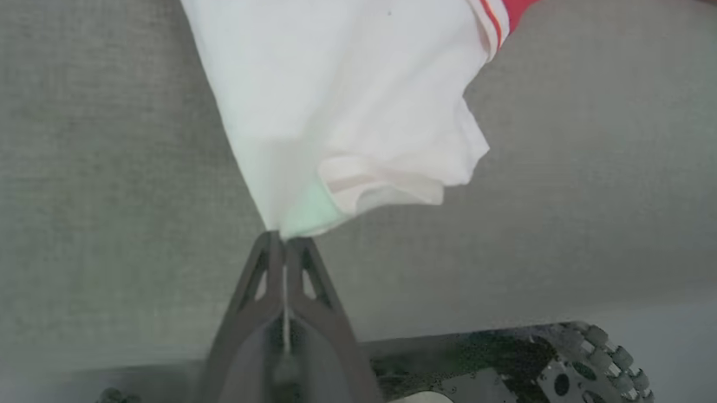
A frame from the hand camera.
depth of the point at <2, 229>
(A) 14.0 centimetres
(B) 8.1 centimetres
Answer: (A) 14.0 centimetres
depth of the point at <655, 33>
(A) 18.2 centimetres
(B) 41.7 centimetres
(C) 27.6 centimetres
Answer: (C) 27.6 centimetres
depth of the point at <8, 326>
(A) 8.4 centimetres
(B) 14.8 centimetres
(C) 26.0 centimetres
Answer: (B) 14.8 centimetres
